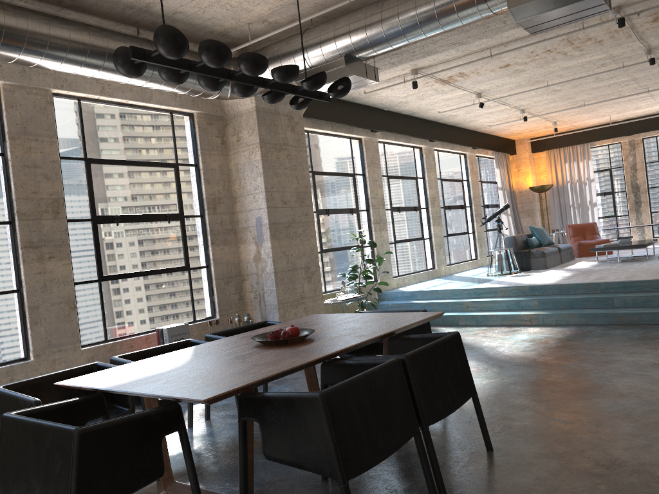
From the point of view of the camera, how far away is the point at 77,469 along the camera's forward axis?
230 centimetres

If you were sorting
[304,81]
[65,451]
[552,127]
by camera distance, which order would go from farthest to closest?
1. [552,127]
2. [304,81]
3. [65,451]

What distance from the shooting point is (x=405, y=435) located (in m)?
2.85

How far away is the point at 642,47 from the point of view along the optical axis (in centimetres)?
809

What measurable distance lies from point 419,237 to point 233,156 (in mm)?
5216

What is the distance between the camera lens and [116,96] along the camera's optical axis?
6036 millimetres

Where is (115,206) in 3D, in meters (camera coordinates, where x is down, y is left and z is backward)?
(-0.43, 2.27, -6.07)

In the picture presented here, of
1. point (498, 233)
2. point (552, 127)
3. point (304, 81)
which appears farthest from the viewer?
point (552, 127)

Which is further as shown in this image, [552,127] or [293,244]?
[552,127]

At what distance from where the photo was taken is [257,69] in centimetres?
354

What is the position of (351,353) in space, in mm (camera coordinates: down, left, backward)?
(903, -188, -4839)

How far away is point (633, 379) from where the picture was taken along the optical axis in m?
4.66

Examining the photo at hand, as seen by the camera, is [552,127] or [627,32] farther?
[552,127]

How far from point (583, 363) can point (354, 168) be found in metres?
5.37

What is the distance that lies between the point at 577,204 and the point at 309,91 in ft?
42.2

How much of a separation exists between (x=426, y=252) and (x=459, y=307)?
309 cm

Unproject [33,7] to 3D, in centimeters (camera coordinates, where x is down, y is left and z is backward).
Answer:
(-216, 268, -515)

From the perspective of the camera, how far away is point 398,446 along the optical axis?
2.79 meters

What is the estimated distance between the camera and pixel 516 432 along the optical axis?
3760 mm

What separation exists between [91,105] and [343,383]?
15.4ft

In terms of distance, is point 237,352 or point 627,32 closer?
point 237,352

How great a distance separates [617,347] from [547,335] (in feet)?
3.49

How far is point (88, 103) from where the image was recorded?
592cm
